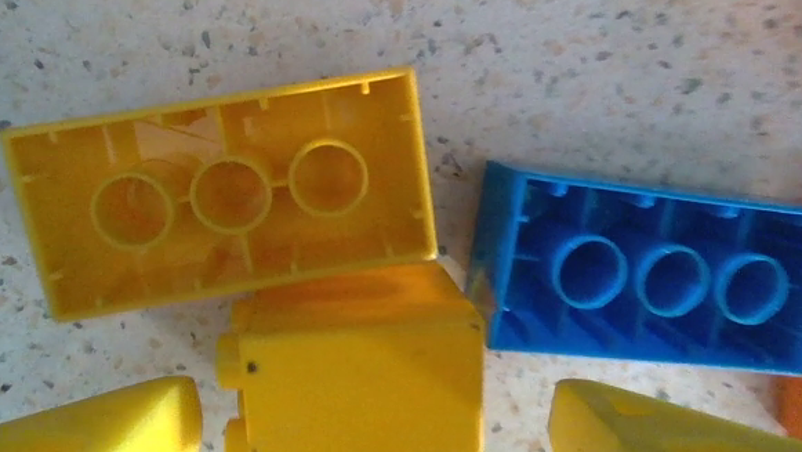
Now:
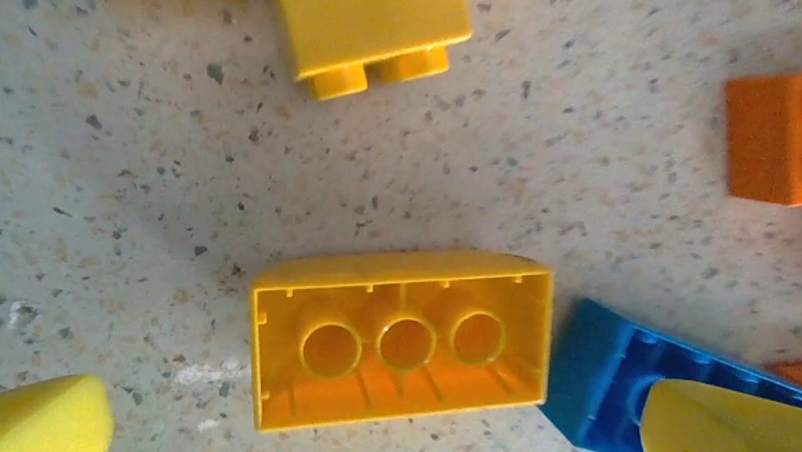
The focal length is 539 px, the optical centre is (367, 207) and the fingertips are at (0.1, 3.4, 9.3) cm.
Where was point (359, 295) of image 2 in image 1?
[159, 136]
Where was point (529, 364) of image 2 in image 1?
[406, 206]
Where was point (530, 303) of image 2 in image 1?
[393, 121]
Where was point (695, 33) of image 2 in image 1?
out of view
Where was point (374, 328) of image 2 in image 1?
[187, 179]
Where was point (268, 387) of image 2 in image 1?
[59, 265]
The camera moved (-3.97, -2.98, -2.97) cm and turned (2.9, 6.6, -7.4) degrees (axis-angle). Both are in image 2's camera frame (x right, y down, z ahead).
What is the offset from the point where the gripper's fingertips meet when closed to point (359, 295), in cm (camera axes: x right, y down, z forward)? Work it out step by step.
Match in image 1: (159, 136)
Lens distortion: small
Corrected for the turn = (159, 136) rotated by (-2.9, -6.6, 7.4) degrees = (96, 129)
Disparity in x = 96 - 359 = -263 px
Pixels from centre = 96 - 367 = -271 px
Depth = (focal length * move right - pixels from centre * move ahead) / disparity = (539 * (-3.97) - (-271) * (-2.97)) / (-263) = (-2139.83 - 804.87) / (-263) = -2944.7 / (-263) = 11.2 cm
Right of the camera = (x - centre x) * depth / focal length = (359 - 367) * 11.2 / 539 = -0.2 cm
Down from the camera = (y - centre y) * depth / focal length = (295 - 207) * 11.2 / 539 = 1.8 cm
From the fingertips = (right, down, depth) - fingertips = (-0.2, 1.8, 11.2) - (0.1, 3.4, 9.3) = (-0.3, -1.6, 1.9) cm
If I closed now, would that point be between the fingertips? no
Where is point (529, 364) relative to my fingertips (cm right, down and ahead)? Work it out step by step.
Match in image 1: (406, 206)
Lens distortion: small
Corrected for the turn = (406, 206) rotated by (-2.9, -6.6, 7.4) degrees = (342, 234)
Disparity in x = 342 - 529 = -187 px
Pixels from centre = 342 - 367 = -25 px
Depth = (focal length * move right - pixels from centre * move ahead) / disparity = (539 * (-3.97) - (-25) * (-2.97)) / (-187) = (-2139.83 - 74.25) / (-187) = -2214.08 / (-187) = 11.8 cm
Right of the camera = (x - centre x) * depth / focal length = (529 - 367) * 11.8 / 539 = 3.5 cm
Down from the camera = (y - centre y) * depth / focal length = (364 - 207) * 11.8 / 539 = 3.4 cm
From the fingertips = (right, down, depth) - fingertips = (3.5, 3.4, 11.8) - (0.1, 3.4, 9.3) = (3.4, 0.0, 2.5) cm
If I closed now, would that point be between the fingertips? no
